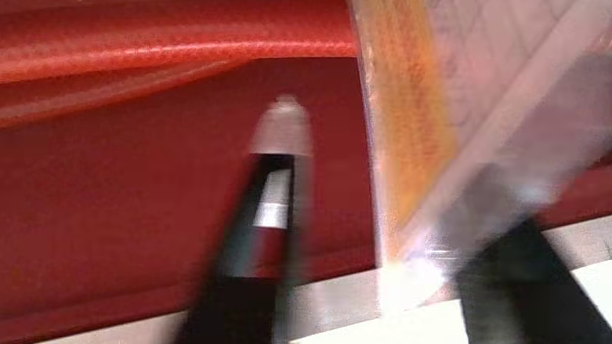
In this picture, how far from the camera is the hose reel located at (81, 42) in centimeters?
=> It's 18.4 centimeters away.
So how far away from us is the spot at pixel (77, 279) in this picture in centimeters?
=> 23.2 centimeters, roughly.
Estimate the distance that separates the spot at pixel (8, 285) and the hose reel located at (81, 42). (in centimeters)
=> Roughly 11.7 centimeters in a straight line.
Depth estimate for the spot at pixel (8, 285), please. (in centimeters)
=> Roughly 22.8 centimeters.
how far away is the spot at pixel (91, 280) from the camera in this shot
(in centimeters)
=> Depth: 23.3 centimeters.
